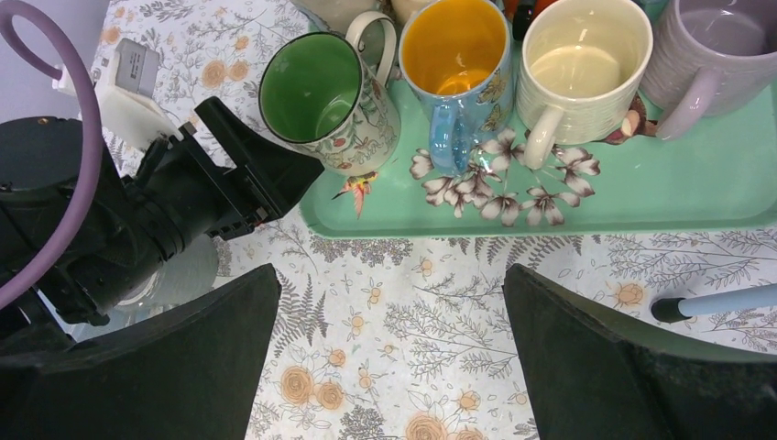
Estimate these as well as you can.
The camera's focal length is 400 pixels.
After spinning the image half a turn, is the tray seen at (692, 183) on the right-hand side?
no
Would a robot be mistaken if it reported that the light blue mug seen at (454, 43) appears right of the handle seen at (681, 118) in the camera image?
yes
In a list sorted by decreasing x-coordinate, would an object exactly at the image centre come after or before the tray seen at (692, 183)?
after
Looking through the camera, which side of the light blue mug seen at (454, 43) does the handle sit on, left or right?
right
